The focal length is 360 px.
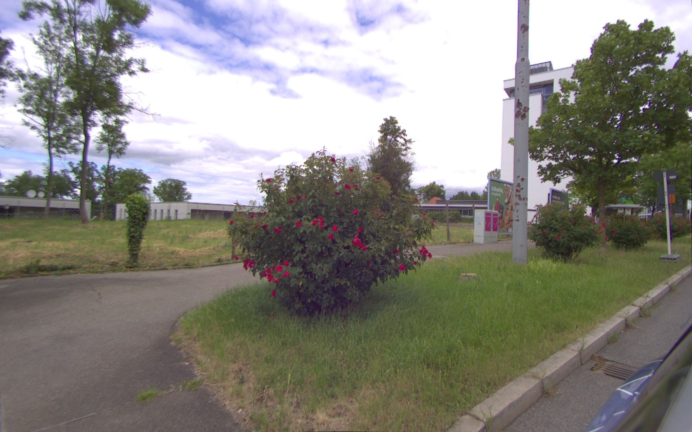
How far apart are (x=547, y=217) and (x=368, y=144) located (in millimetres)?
38703

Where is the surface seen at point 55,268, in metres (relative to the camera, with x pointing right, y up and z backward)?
(-5.51, -1.06, -6.89)

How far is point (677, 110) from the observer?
11.3 meters

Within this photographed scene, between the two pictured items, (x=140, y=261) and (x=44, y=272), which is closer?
(x=44, y=272)

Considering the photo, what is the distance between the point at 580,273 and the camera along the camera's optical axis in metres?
7.94

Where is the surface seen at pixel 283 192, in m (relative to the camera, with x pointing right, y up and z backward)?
(-0.77, 0.26, -4.79)

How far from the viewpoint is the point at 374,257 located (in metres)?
10.5

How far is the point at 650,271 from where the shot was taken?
872 centimetres

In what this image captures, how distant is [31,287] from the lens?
5809mm

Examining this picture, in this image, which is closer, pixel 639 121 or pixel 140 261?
pixel 140 261

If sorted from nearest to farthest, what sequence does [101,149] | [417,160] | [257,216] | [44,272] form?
[257,216]
[44,272]
[101,149]
[417,160]

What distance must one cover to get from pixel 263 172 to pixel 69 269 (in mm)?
5377

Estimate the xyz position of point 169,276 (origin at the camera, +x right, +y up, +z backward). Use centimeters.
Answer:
(-351, -127, -730)

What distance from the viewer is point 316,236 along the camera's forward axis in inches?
161

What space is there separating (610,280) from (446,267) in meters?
2.94

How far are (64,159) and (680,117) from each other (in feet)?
113

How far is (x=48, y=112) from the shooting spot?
23169 millimetres

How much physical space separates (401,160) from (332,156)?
43.3m

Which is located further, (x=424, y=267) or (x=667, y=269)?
(x=667, y=269)

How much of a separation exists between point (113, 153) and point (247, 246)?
28.3 metres

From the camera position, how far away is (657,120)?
1205 cm

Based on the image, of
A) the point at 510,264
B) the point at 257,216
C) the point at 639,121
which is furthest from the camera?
the point at 639,121

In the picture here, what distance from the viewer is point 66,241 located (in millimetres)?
10140
